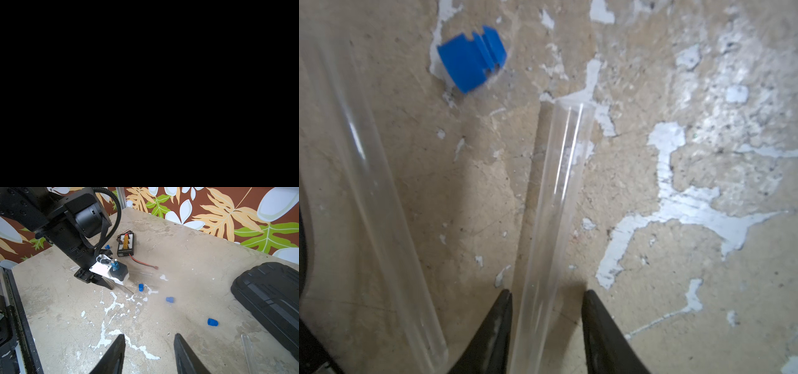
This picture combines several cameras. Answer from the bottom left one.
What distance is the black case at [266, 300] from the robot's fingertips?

It measures 11.5in.

